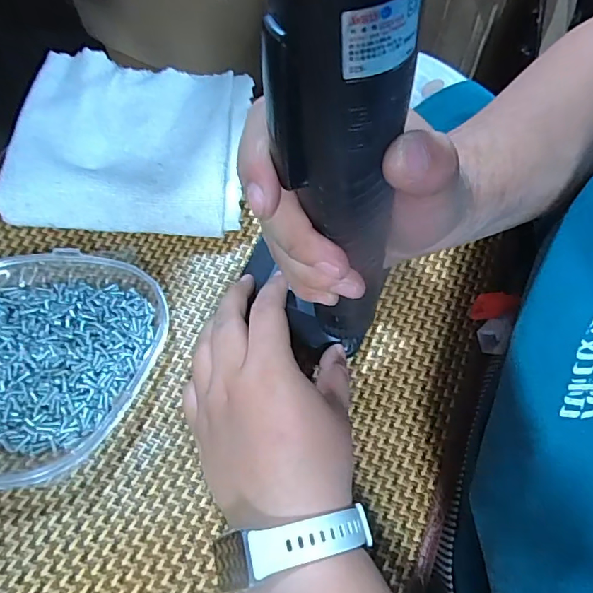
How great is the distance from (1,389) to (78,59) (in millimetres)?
245

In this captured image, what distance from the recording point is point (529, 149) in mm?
239

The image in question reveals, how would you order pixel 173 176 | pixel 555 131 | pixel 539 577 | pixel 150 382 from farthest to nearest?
pixel 173 176 → pixel 150 382 → pixel 555 131 → pixel 539 577

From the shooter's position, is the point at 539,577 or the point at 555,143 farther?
the point at 555,143

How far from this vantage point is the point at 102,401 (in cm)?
28.8

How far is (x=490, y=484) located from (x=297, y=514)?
0.086m

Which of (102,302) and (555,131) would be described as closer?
(555,131)

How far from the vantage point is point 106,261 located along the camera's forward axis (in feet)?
1.075

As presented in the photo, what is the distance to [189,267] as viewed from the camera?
341mm

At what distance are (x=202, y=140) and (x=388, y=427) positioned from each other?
23.8 centimetres

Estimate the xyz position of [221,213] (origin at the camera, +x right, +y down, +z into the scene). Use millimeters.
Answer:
(-52, -58, 333)

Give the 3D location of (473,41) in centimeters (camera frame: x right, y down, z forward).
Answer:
(18.0, -25.9, 48.3)

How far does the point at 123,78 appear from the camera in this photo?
36.4 centimetres

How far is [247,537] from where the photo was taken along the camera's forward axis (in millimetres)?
208

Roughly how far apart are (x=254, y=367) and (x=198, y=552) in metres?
0.104

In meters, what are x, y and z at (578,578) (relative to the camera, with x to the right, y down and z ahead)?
(0.092, 0.092, 0.155)

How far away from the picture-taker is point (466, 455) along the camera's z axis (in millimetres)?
288

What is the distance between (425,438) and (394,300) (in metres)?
0.092

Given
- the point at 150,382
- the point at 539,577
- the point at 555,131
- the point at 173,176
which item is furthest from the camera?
the point at 173,176

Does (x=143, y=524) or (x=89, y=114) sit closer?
(x=143, y=524)

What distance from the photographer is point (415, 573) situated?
0.853 feet

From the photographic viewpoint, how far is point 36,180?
1.066 ft

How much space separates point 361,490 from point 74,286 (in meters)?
0.229
